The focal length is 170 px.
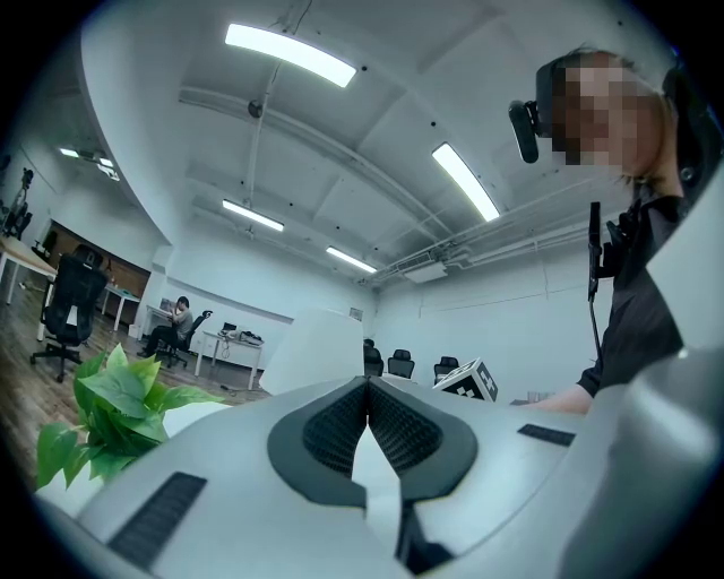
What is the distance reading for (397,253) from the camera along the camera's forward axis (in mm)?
4181

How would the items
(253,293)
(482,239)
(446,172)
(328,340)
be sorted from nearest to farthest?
(328,340), (446,172), (482,239), (253,293)

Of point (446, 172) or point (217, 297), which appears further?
point (217, 297)

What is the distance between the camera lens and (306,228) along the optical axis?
11.375ft

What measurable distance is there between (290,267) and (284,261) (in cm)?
20.9

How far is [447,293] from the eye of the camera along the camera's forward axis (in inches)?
136.95

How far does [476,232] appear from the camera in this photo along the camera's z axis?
8.668ft

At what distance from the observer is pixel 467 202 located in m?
2.38

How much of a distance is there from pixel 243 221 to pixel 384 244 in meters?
3.34

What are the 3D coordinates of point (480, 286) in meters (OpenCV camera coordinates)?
(2.206, -0.090, 2.909)

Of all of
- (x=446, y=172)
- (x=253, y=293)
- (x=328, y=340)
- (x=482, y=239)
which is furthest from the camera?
(x=253, y=293)

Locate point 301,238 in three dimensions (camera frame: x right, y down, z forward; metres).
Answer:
(-1.537, -1.295, 3.898)

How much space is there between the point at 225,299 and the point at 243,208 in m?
2.17

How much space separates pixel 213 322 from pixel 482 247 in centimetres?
586.0

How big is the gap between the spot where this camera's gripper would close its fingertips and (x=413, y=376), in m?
3.93

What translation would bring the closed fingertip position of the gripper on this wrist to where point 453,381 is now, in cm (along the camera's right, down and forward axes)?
(10.8, 6.6, 8.5)

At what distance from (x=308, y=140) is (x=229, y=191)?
1.93m

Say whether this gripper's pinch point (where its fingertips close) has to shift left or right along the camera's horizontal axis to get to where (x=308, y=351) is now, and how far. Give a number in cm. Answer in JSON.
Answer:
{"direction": "left", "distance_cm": 10.6}

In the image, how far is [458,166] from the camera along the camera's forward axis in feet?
4.47

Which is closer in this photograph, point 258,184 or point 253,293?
point 258,184

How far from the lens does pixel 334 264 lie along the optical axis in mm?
4524

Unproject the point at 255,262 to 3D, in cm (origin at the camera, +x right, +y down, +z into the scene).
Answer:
(-269.8, -70.1, 375.1)

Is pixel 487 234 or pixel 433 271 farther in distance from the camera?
pixel 433 271

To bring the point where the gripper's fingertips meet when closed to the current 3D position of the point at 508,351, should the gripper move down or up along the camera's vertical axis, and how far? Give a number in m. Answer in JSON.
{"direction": "down", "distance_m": 0.902}

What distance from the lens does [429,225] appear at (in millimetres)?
3060

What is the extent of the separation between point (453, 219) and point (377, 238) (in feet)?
5.44

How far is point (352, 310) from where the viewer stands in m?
5.02
